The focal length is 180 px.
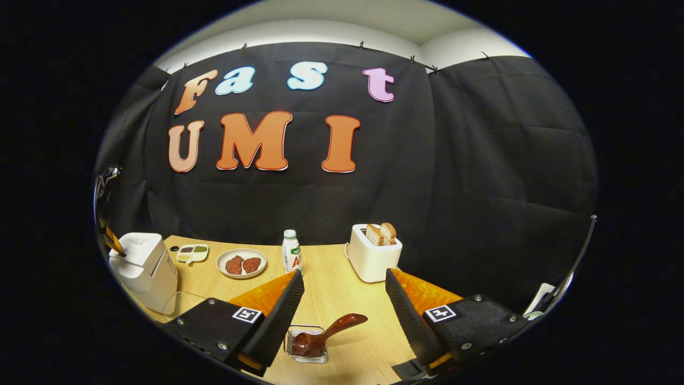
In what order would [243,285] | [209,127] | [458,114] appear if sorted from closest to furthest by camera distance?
1. [243,285]
2. [209,127]
3. [458,114]

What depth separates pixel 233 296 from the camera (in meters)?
0.354

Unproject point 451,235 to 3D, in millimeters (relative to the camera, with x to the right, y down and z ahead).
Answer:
(553, 231, 745)

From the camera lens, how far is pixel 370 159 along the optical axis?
83.2 centimetres

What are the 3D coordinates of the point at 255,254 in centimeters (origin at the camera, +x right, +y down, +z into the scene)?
(-36.3, 27.3, 60.4)

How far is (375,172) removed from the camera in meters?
0.852

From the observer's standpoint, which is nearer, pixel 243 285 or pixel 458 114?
pixel 243 285

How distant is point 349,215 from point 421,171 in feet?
1.618

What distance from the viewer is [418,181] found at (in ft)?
2.969

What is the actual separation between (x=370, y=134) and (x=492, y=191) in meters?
0.665

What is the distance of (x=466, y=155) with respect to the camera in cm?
68.0

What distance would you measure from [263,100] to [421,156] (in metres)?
0.905

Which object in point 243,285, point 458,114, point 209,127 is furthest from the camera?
point 458,114

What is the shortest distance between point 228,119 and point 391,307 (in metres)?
1.082

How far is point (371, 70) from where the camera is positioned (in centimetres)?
72.9

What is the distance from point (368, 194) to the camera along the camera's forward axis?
86.8cm

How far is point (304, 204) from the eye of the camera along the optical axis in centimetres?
81.1

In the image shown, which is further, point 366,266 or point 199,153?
point 199,153

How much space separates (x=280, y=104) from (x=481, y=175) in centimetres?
101.8

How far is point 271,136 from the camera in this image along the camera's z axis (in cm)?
70.8

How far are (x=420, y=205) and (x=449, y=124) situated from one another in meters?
0.564

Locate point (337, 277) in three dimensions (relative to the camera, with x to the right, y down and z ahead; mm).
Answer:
(-23, 316, 529)
